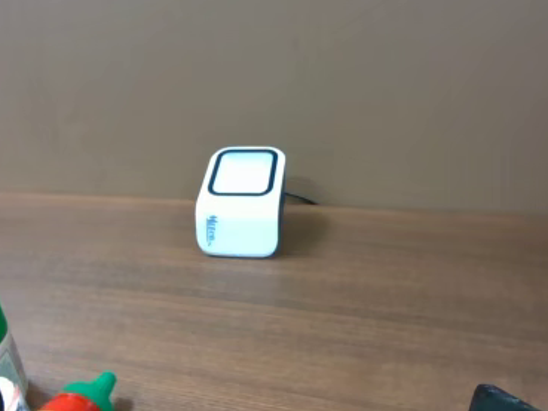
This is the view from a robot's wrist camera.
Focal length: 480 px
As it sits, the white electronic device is 0.09m tall.
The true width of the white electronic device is 0.09m.
